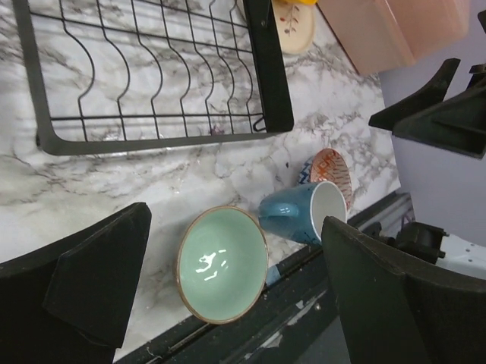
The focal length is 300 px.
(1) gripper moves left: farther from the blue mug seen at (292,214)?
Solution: Yep
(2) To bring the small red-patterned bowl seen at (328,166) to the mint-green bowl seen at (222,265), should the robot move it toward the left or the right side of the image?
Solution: left
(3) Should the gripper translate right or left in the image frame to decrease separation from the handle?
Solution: right
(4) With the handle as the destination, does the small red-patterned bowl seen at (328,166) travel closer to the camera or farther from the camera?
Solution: closer
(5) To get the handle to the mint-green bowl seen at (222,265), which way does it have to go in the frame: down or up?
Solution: down
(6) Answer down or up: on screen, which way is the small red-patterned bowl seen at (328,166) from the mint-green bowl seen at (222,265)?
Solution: up
